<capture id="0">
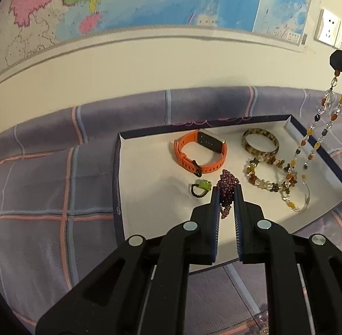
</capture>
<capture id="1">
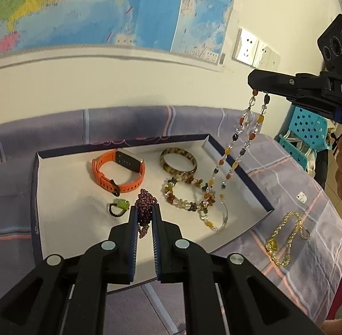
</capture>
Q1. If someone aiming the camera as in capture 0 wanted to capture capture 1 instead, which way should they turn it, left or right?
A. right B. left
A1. A.

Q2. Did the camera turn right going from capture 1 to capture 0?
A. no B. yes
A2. A.

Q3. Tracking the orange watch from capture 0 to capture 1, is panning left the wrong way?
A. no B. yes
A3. A.

